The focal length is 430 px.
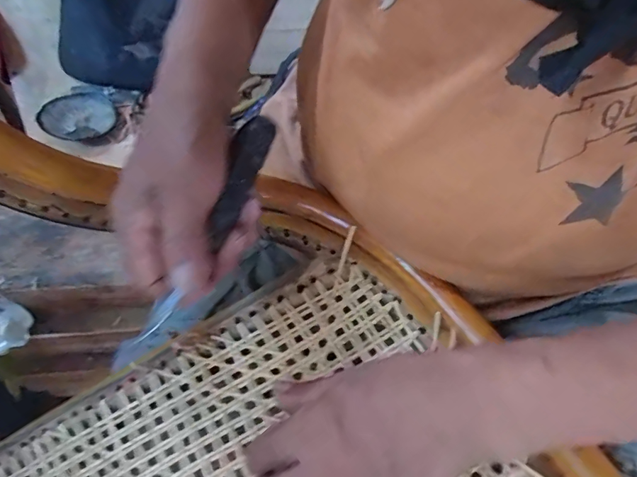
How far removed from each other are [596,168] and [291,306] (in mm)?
200

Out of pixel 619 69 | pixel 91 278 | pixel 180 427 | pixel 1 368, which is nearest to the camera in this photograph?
pixel 619 69

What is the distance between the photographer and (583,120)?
22.2 centimetres

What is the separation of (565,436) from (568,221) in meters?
0.11

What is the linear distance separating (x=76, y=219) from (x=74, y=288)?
209mm

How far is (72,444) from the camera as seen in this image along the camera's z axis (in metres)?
0.30

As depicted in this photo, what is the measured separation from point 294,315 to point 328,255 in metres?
0.05

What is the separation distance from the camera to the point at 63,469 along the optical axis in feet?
0.99

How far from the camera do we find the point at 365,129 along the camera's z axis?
25.8 cm

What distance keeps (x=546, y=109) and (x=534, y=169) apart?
3.1cm

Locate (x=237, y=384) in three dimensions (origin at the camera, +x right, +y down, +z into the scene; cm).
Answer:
(-5.8, 10.4, 29.9)

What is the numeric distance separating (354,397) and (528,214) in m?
0.14

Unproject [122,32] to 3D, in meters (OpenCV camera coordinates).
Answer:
(-0.257, -0.269, 0.553)

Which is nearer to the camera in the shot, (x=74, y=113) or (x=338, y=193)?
(x=338, y=193)

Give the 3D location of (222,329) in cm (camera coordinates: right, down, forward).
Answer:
(-7.2, 6.8, 31.7)

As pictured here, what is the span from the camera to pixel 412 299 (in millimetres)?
308

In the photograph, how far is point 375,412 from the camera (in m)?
0.22

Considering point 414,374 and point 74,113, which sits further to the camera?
point 74,113

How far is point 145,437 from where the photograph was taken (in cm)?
29.7

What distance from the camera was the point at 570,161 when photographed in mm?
233

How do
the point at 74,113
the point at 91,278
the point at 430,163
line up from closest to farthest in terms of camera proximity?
the point at 430,163
the point at 91,278
the point at 74,113

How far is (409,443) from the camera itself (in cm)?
21.6

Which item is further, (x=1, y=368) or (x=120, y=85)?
(x=120, y=85)
